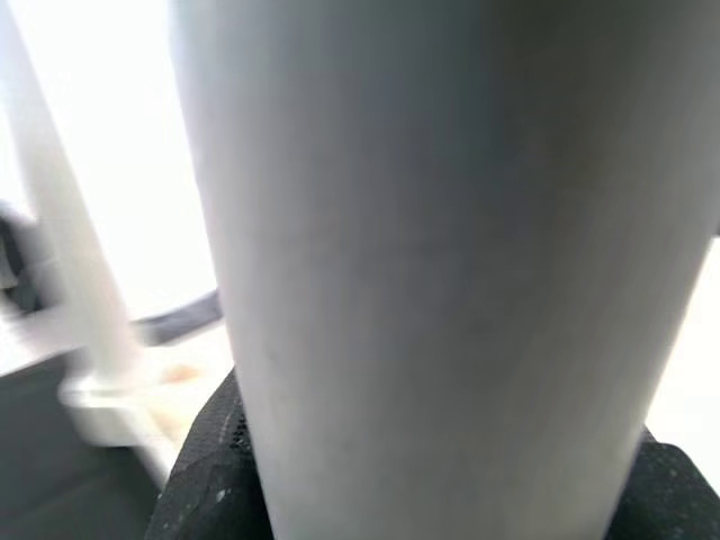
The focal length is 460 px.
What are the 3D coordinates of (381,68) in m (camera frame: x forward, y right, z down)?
(0.041, 0.002, -0.018)

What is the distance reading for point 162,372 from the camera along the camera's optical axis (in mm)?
292

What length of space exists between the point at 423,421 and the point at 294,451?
0.064 feet

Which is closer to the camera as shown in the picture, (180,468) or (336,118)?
(336,118)

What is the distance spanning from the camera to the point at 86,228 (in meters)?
0.245

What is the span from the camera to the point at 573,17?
0.124 ft

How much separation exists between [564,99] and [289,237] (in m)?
0.030

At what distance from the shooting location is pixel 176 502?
0.060 metres

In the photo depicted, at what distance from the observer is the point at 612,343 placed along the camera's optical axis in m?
0.051

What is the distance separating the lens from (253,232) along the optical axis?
0.053 meters

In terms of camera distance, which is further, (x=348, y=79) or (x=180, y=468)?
(x=180, y=468)

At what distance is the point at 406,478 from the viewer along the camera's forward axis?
0.058 m

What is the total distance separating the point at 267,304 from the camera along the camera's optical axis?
0.056m

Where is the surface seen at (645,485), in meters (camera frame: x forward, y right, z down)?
(0.065, 0.041, 0.031)

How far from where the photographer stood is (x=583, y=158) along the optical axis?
42 millimetres

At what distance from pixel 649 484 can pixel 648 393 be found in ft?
0.050

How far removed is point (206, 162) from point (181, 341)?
0.975 feet

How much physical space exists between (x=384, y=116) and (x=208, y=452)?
53 millimetres

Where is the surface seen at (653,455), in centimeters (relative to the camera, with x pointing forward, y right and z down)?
(6.7, 4.3, 2.8)

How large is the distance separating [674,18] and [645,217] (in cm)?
1.8
